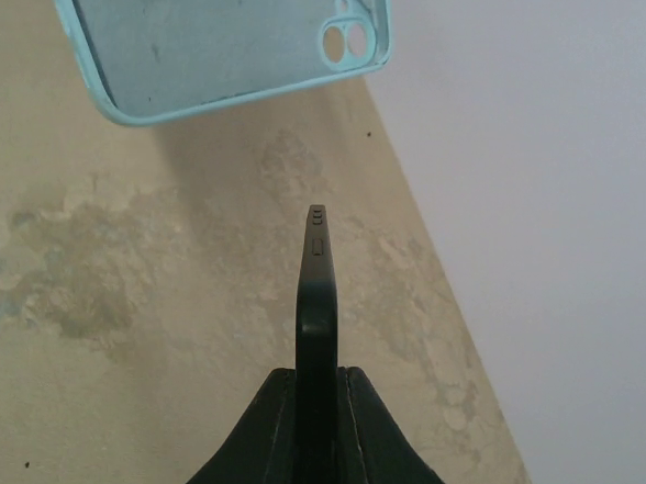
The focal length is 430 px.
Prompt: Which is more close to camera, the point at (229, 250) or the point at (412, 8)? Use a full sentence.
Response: Between the point at (412, 8) and the point at (229, 250), the nearer to the camera turns out to be the point at (229, 250).

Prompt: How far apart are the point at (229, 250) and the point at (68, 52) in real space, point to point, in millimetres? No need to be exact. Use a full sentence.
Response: The distance from the point at (229, 250) to the point at (68, 52) is 164 millimetres.

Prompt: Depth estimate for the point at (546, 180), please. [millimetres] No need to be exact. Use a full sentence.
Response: The distance between the lens and the point at (546, 180) is 427 millimetres.

